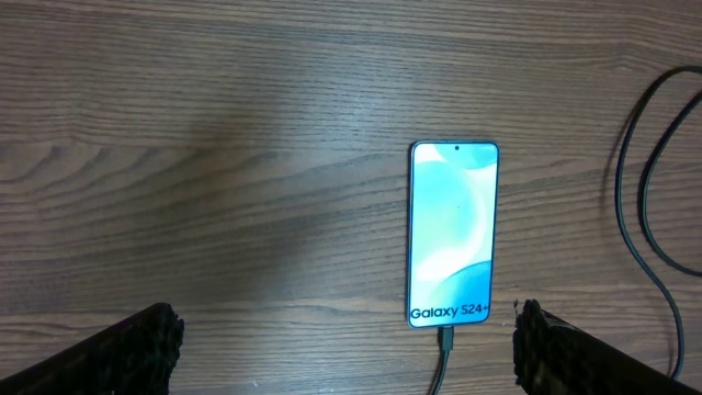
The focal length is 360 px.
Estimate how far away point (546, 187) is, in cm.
31.4
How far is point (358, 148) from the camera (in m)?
0.280
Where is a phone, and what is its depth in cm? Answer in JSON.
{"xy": [454, 166], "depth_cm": 28.7}
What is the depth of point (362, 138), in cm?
28.0
